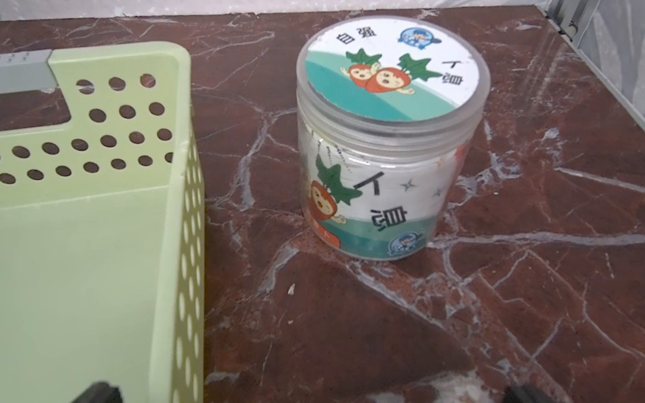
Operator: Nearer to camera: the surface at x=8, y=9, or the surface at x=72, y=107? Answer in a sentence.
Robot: The closer one is the surface at x=72, y=107.
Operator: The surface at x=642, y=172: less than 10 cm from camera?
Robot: no
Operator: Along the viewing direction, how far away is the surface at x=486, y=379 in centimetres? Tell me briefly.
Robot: Somewhere near 18.2 cm.
